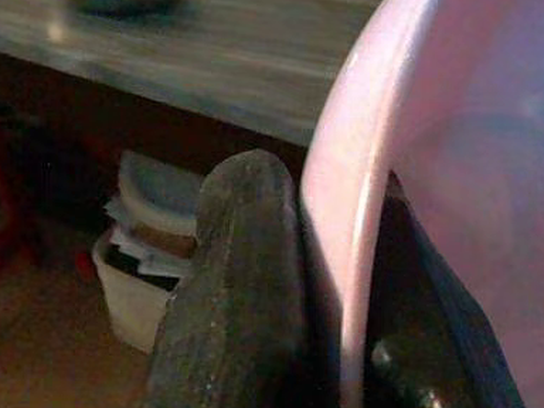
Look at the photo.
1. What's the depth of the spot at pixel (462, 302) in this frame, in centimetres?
6
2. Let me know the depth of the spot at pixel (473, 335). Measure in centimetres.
6
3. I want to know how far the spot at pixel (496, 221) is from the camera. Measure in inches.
5
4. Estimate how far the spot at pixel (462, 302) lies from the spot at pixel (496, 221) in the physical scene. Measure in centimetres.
8
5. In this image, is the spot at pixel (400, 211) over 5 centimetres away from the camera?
yes
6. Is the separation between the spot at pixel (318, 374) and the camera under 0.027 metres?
no
